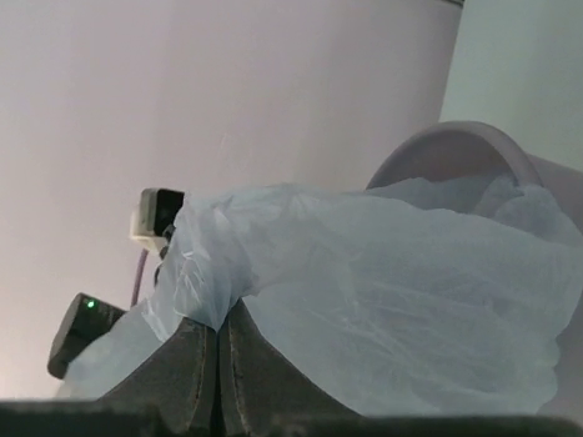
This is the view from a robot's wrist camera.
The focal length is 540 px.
Does the camera see pixel (549, 175) from a shorter distance than pixel (40, 275)?
Answer: yes
Give the depth of pixel (49, 277) relative to the camera. Roughly is fine. Use a full sentence.
Answer: Pixel (49, 277) appears at a camera distance of 76cm.
What's the 3D distance pixel (549, 175) to pixel (40, 275)? Roughly is fine. Use a full sentence.
Answer: The vector from pixel (549, 175) to pixel (40, 275) has a length of 68cm.
Is pixel (190, 94) in excess of 110cm from the lens?
Answer: no
